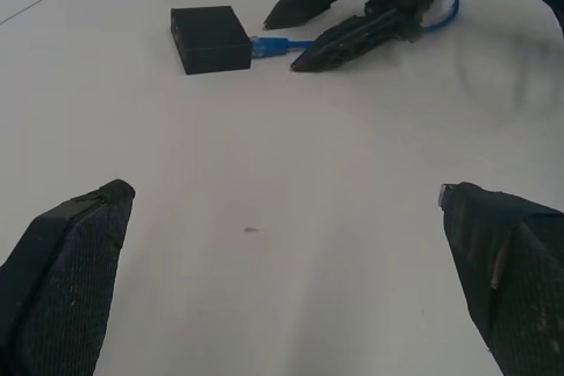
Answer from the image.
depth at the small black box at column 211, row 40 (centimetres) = 29
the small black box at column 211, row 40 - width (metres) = 0.05
